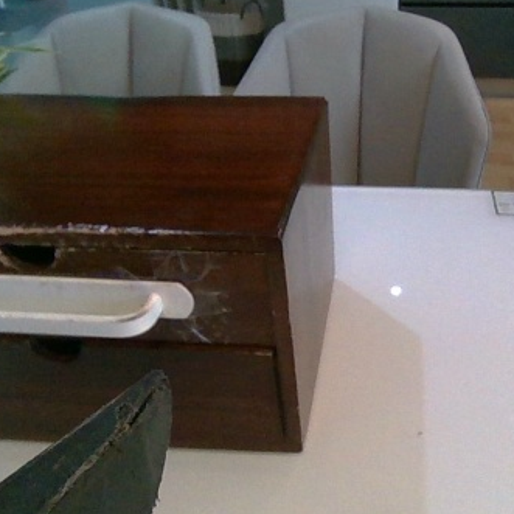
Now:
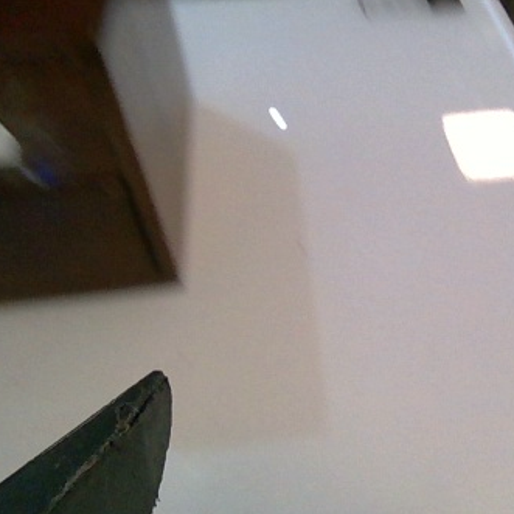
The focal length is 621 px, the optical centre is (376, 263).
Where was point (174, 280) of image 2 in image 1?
[299, 450]
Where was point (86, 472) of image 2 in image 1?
on the gripper
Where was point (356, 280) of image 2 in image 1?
[469, 470]
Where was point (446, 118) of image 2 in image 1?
out of view
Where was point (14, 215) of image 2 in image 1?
[178, 366]
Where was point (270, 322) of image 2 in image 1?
[382, 500]
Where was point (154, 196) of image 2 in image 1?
[297, 365]
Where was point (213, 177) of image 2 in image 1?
[344, 350]
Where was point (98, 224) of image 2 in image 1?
[244, 384]
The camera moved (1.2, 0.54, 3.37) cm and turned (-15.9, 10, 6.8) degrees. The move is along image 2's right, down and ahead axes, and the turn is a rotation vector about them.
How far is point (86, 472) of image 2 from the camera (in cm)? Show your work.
In image 1: it moves with the camera, so can't triangulate
Depth by eye ≈ 7.6 cm
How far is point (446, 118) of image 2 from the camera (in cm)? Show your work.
In image 1: out of view, so can't triangulate
Depth by eye ≈ 65.2 cm
